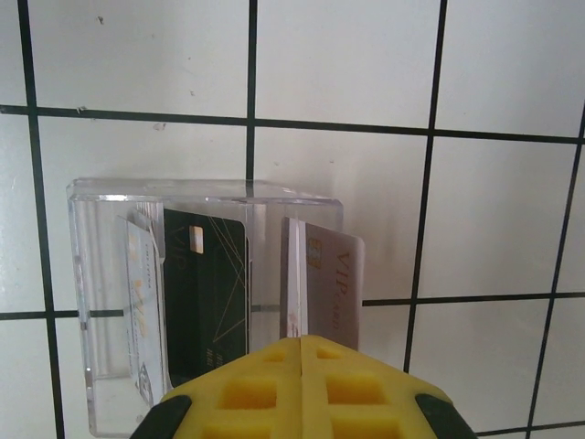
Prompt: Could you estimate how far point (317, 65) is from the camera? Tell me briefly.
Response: Around 183 mm.

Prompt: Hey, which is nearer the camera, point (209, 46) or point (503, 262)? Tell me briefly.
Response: Should be point (209, 46).

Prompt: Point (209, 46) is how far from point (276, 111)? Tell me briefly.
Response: Estimated: 44 mm.

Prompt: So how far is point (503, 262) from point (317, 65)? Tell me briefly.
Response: ~164 mm

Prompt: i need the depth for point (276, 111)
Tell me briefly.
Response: Somewhere near 184 mm.

